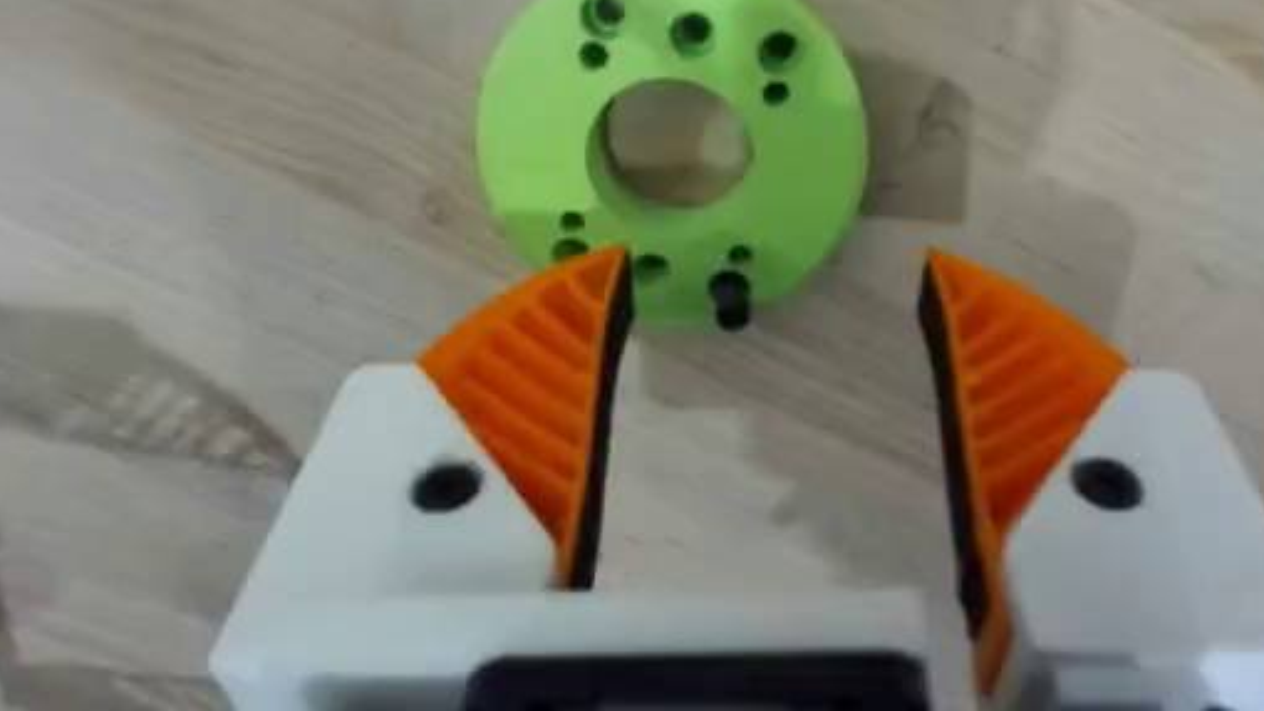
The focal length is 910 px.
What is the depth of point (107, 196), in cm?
22.8
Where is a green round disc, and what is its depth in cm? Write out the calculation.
Location: (685, 16)
Endpoints: (504, 39), (849, 224)
Span in the image = sqrt((849 - 504)^2 + (224 - 39)^2) = 391 px
Physical span ≈ 8.6 cm
Depth = focal length * physical span / span in the image = 910 * 8.6 / 391 = 20.0 cm
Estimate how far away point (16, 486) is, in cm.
26.5
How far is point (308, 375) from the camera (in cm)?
24.9
